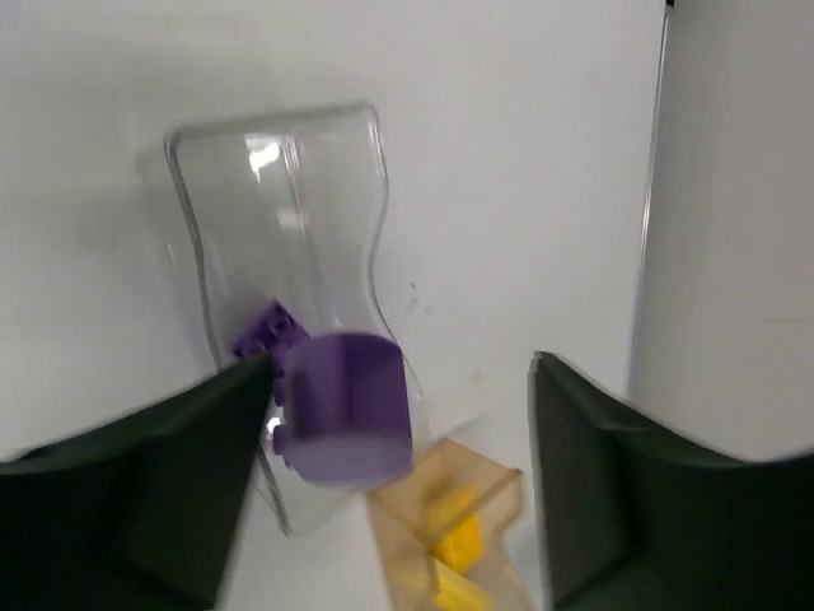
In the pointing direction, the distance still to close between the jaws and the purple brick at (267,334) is 5.3 centimetres.
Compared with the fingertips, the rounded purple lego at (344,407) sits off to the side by 1.3 centimetres left.
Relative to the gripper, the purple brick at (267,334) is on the left.
